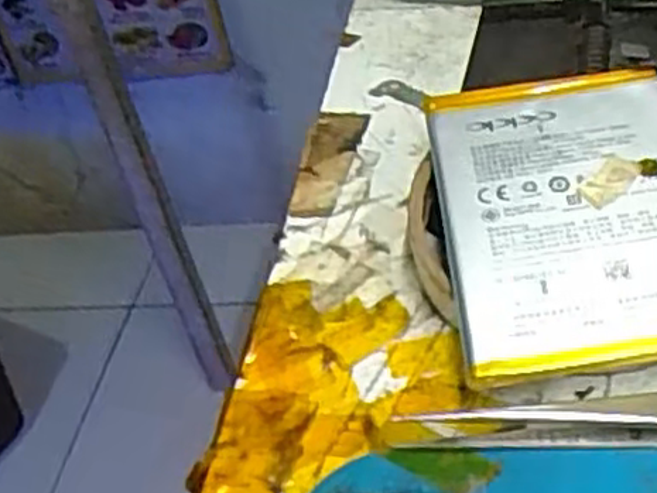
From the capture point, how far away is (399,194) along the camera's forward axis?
0.253m

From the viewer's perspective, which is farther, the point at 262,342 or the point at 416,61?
the point at 416,61

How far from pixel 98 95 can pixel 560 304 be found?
1044 mm

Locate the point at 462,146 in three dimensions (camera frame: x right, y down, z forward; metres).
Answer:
(0.033, -0.024, 0.230)

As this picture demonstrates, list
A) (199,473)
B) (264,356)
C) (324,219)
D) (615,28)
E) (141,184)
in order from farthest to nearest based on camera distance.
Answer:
1. (141,184)
2. (615,28)
3. (324,219)
4. (264,356)
5. (199,473)

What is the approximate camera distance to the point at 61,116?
1.673m

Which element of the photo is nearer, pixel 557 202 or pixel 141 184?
pixel 557 202

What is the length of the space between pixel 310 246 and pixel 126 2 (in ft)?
4.571

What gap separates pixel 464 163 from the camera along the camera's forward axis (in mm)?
227

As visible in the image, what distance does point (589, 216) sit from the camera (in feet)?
0.680

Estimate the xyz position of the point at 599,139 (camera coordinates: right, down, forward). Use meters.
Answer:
(0.065, -0.026, 0.221)

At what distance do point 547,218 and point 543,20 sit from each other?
122mm

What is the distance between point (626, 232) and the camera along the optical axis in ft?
0.662

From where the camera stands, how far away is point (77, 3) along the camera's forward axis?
1068 millimetres

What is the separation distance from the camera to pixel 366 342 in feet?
0.715

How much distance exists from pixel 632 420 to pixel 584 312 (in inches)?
0.91

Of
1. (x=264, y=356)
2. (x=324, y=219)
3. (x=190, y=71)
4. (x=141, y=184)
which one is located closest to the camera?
(x=264, y=356)

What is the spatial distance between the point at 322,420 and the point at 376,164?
86 mm

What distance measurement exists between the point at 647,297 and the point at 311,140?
0.410 ft

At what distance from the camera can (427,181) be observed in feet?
0.758

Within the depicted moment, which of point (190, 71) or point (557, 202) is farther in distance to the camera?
point (190, 71)

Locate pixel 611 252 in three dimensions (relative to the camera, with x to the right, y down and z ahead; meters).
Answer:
(0.060, 0.001, 0.199)

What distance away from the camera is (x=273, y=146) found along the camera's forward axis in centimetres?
161.5
